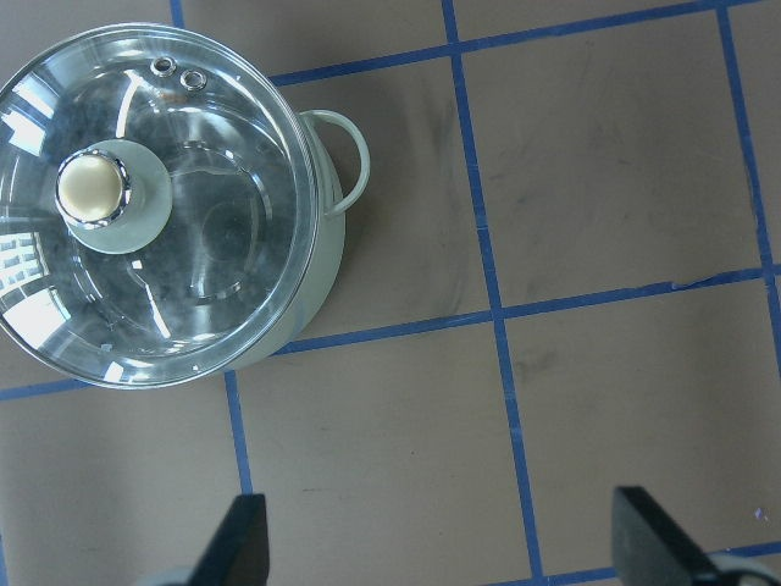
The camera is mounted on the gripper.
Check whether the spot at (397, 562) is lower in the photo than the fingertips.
yes
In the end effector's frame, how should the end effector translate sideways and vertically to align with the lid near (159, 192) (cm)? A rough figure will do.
15 to the left, then 10 up
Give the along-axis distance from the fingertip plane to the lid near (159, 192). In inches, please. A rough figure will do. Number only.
7
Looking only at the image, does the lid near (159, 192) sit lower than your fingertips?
no
